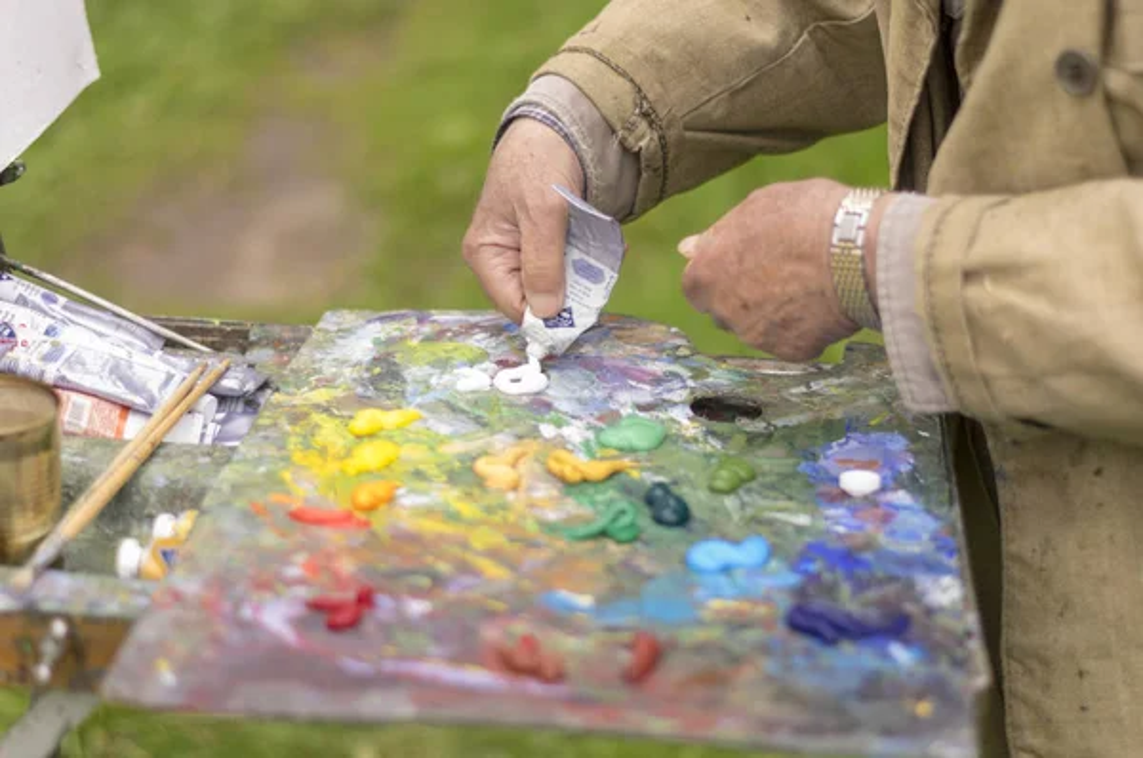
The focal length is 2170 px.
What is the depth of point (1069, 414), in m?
0.94
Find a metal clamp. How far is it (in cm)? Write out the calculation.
Position in the image: (50, 652)
Edges: (37, 688), (63, 619)
Size in pixels = √((63 - 37)² + (688 - 619)²) = 74 px
Real size ≈ 3.1 cm
Depth = focal length × real size / size in pixels = 2170 × 3.1 / 74 = 90.9 cm
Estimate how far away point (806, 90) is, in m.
1.23
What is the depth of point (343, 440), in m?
1.04
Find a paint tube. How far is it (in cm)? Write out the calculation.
Position in the image: (580, 279)
Edges: (551, 355), (602, 214)
Size in pixels = √((602 - 551)² + (355 - 214)²) = 150 px
Real size ≈ 8.0 cm
Depth = focal length × real size / size in pixels = 2170 × 8.0 / 150 = 115.7 cm
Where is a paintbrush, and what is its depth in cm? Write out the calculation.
Position in the image: (117, 475)
Edges: (14, 589), (223, 360)
Size in pixels = √((223 - 14)² + (589 - 360)²) = 310 px
Real size ≈ 14.6 cm
Depth = focal length × real size / size in pixels = 2170 × 14.6 / 310 = 102.2 cm
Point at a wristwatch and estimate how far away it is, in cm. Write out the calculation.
Position in the image: (854, 256)
Edges: (852, 191), (860, 324)
Size in pixels = √((860 - 852)² + (324 - 191)²) = 133 px
Real size ≈ 6.2 cm
Depth = focal length × real size / size in pixels = 2170 × 6.2 / 133 = 101.2 cm
